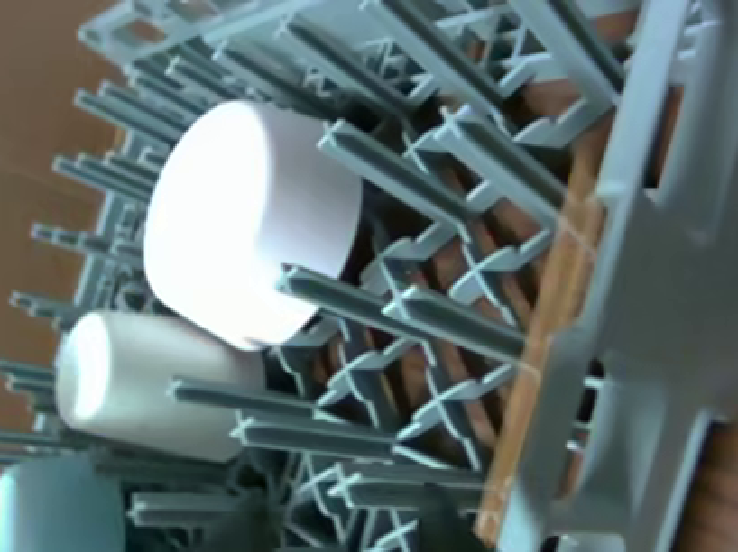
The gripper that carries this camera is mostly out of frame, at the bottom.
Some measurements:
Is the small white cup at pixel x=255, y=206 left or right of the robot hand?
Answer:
Left, that's it.
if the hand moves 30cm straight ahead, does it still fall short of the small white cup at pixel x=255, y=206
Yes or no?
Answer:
no
